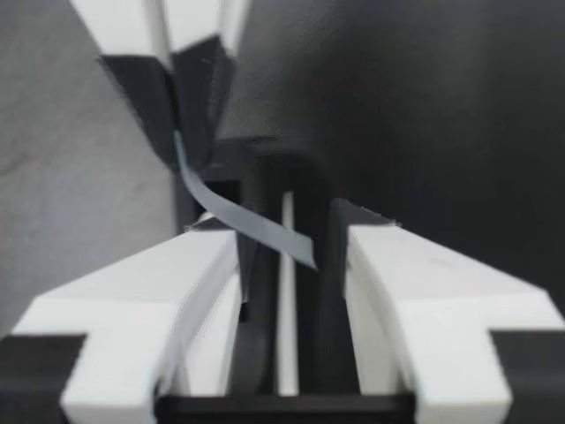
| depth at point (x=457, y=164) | 33 cm |
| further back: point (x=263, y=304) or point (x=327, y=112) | point (x=327, y=112) |
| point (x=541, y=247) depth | 31 cm |
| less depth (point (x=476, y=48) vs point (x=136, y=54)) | point (x=136, y=54) |
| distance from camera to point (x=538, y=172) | 32 cm |
